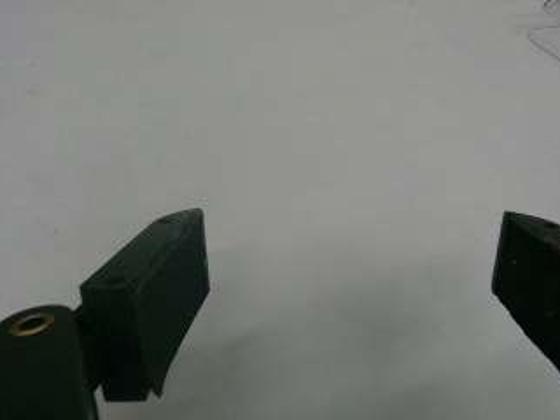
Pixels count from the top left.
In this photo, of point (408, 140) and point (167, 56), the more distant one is point (167, 56).
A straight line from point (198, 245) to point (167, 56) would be 6.6 inches long.
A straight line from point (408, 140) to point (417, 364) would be 4.3 inches long.
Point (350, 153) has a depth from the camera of 6.8 inches.
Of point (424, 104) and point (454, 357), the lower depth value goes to point (454, 357).
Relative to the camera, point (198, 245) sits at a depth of 3.6 inches.
